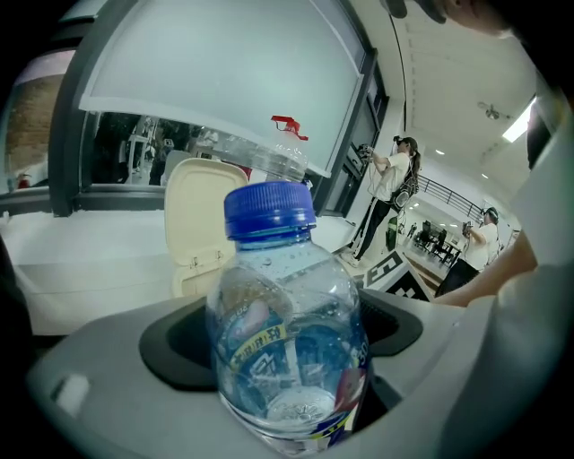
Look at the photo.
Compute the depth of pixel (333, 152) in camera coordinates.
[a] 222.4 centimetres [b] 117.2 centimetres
b
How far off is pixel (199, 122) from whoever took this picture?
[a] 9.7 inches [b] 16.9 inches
b
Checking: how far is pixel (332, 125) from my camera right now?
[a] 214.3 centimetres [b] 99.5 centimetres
b
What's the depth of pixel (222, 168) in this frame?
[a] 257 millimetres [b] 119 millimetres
a
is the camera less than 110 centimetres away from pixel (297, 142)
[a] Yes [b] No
a
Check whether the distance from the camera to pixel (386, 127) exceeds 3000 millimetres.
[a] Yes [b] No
b
